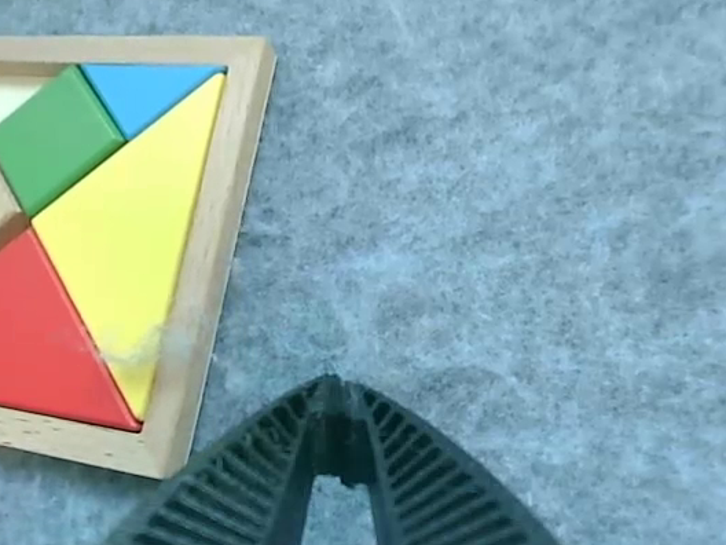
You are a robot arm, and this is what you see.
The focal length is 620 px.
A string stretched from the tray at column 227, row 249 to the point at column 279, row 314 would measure 2.2 cm.
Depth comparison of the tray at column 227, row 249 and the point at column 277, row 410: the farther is the tray at column 227, row 249.
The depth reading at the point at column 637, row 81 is 15.6 cm.
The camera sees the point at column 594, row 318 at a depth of 14.3 cm.
